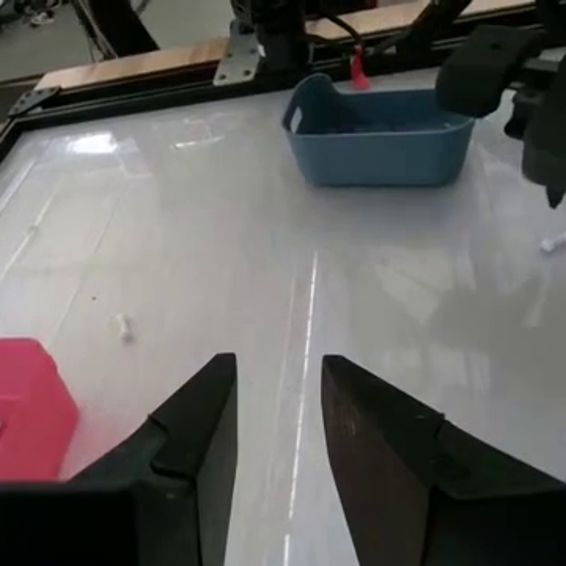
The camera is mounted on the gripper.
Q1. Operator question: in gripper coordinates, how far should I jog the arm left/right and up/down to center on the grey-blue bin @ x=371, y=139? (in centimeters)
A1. 9.4cm to the right, 2.9cm up.

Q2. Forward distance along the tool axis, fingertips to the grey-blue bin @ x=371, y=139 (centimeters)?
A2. 30.9cm forward.

